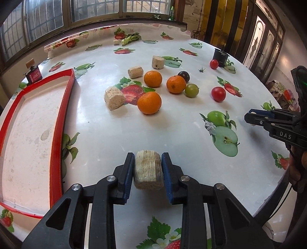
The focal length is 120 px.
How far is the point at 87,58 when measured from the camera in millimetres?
337

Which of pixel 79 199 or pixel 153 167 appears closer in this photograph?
pixel 79 199

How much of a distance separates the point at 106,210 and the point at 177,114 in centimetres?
16.3

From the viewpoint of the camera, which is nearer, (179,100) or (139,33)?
(179,100)

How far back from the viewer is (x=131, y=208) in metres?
0.103

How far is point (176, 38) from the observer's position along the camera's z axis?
0.570 m

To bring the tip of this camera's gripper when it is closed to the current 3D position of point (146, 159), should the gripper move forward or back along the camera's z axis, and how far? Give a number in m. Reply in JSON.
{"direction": "back", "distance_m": 0.025}

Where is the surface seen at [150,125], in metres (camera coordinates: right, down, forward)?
(0.004, -0.001, 0.169)

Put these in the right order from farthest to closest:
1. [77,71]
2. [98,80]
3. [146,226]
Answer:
[77,71] → [98,80] → [146,226]

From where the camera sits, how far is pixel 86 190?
0.068 metres

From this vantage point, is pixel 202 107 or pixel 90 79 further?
pixel 90 79

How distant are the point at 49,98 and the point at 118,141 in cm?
21.7

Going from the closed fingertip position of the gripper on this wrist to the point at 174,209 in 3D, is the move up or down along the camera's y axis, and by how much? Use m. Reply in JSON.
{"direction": "down", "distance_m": 0.056}

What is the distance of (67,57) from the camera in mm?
383

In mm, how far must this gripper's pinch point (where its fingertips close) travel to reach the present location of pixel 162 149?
26

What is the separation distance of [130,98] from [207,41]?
1551 mm

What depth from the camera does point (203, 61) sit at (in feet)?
1.142

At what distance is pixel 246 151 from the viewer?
0.473ft

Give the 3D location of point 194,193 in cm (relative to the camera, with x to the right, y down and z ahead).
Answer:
(3.0, 4.3, 6.2)

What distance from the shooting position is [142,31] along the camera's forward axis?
50.6 cm

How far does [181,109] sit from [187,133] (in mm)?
48

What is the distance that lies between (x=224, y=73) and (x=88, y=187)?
0.444 m

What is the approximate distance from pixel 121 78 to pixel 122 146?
165mm

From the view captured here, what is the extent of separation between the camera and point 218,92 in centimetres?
19.8

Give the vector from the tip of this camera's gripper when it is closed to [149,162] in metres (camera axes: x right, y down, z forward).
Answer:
(0.002, -0.001, -0.027)

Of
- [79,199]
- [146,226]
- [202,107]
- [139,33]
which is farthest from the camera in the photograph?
[139,33]

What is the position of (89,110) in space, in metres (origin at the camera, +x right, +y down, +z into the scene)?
(-0.100, -0.026, 0.183)
